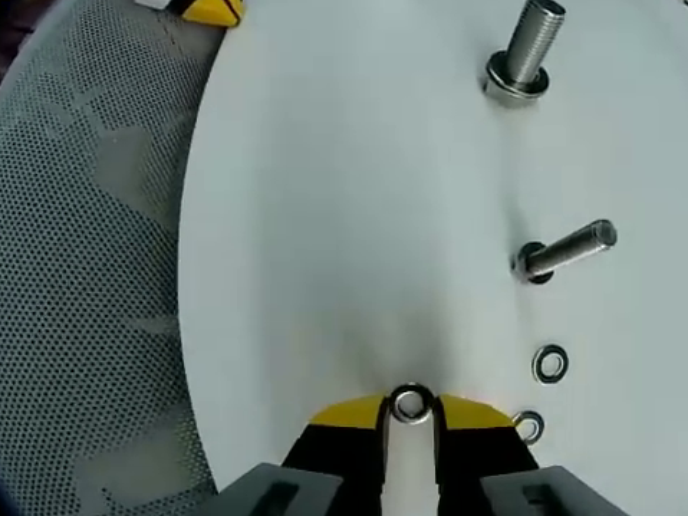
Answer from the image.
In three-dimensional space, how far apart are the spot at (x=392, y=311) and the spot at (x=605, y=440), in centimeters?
14.2 centimetres.
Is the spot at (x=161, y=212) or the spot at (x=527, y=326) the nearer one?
The spot at (x=527, y=326).
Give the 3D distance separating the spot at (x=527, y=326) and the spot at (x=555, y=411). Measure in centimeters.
4.7 centimetres.
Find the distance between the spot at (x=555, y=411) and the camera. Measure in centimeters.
10.5 centimetres.
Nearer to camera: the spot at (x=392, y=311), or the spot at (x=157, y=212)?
The spot at (x=392, y=311).
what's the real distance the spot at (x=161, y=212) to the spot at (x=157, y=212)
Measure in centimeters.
0.3 centimetres.
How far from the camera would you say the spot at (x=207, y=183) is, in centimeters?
16.1 centimetres.
